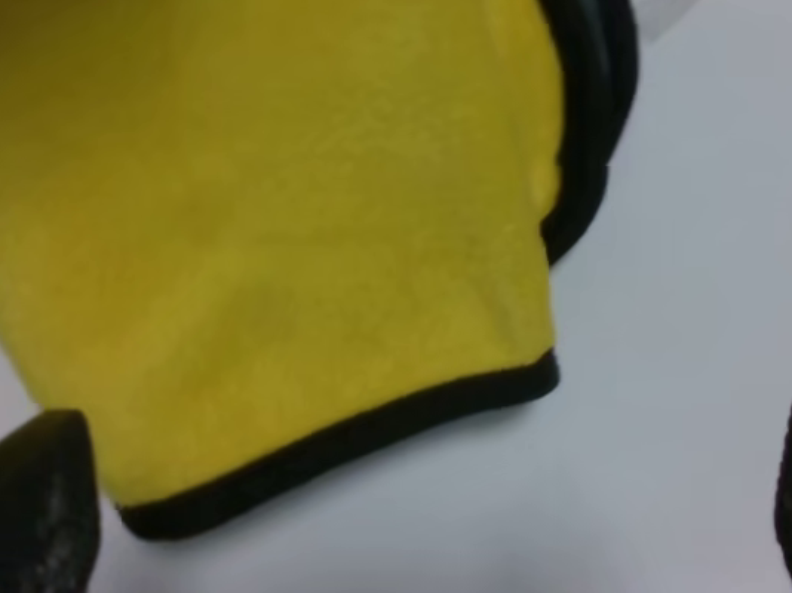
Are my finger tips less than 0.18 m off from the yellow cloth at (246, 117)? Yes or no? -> yes
